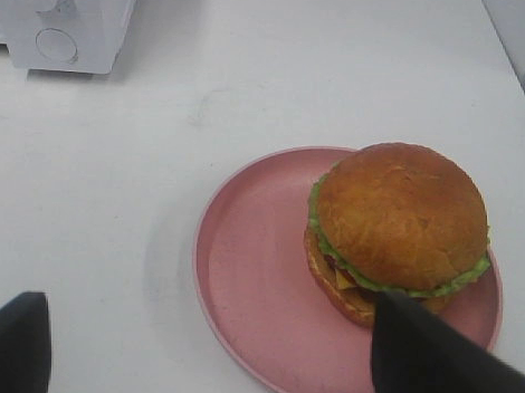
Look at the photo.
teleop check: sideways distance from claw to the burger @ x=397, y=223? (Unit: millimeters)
Right: 111 millimeters.

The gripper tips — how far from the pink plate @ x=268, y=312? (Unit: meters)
Approx. 0.272 meters.

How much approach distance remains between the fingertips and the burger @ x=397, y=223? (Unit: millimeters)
Approx. 193 millimeters.

